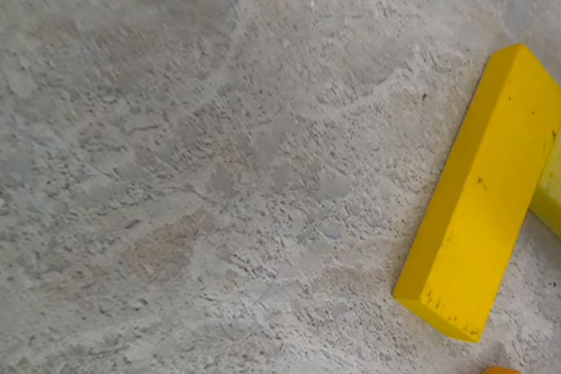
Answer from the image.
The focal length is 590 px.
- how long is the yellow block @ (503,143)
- Lengthwise, the yellow block @ (503,143) comes in at around 0.089 m.
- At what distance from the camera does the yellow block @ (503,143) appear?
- The picture puts the yellow block @ (503,143) at a depth of 0.186 m.
